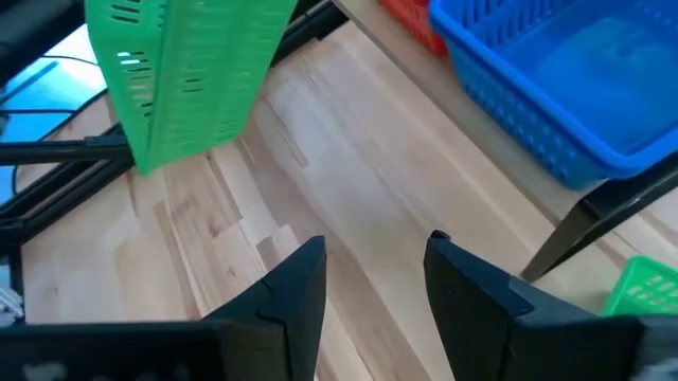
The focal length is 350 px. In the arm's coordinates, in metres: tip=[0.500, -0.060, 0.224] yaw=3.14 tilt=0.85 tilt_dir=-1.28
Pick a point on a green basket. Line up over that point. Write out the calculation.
Green basket: at (646, 289)
Going straight down, the gripper lands at: (439, 316)
Error right in the picture ≈ 0.151 m
Error up in the picture ≈ 0.011 m
Picture right, in the arm's axes = (cos(yaw), sin(yaw)) = (cos(3.14), sin(3.14)) = (-1.000, 0.002)
Picture up, in the arm's axes = (-sin(yaw), cos(yaw)) = (-0.002, -1.000)
Move = error right × picture right + error up × picture up = 0.151 × (-1.000, 0.002) + 0.011 × (-0.002, -1.000) = (-0.151, -0.011) m
New position = tip + move = (0.500, -0.060) + (-0.151, -0.011) = (0.349, -0.071) m
Distance to move = √((-0.151)² + (-0.011)²) = 0.151 m
Lined up before moving (within 0.02 m)? 0.151 ≥ 0.02, so no
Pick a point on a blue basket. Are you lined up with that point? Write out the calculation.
Blue basket: at (554, 104)
Going straight down, the gripper lands at: (439, 316)
Error right in the picture ≈ 0.067 m
Error up in the picture ≈ 0.058 m
Picture right, in the arm's axes = (cos(yaw), sin(yaw)) = (cos(3.14), sin(3.14)) = (-1.000, 0.002)
Picture up, in the arm's axes = (-sin(yaw), cos(yaw)) = (-0.002, -1.000)
Move = error right × picture right + error up × picture up = 0.067 × (-1.000, 0.002) + 0.058 × (-0.002, -1.000) = (-0.067, -0.058) m
New position = tip + move = (0.500, -0.060) + (-0.067, -0.058) = (0.433, -0.118) m
Distance to move = √((-0.067)² + (-0.058)²) = 0.089 m
Lined up (within 0.02 m)? 0.089 ≥ 0.02, so no
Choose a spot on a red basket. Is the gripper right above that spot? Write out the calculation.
Red basket: at (413, 20)
Going straight down, the gripper lands at: (439, 316)
Error right in the picture ≈ 0.016 m (measured in the arm's xy plane; from this camera angle, the point appears left of the landing spot)
Error up in the picture ≈ 0.163 m
Picture right, in the arm's axes = (cos(yaw), sin(yaw)) = (cos(3.14), sin(3.14)) = (-1.000, 0.002)
Picture up, in the arm's axes = (-sin(yaw), cos(yaw)) = (-0.002, -1.000)
Move = error right × picture right + error up × picture up = 0.016 × (-1.000, 0.002) + 0.163 × (-0.002, -1.000) = (-0.016, -0.163) m
New position = tip + move = (0.500, -0.060) + (-0.016, -0.163) = (0.484, -0.223) m
Distance to move = √((-0.016)² + (-0.163)²) = 0.164 m
Lined up (within 0.02 m)? 0.164 ≥ 0.02, so no
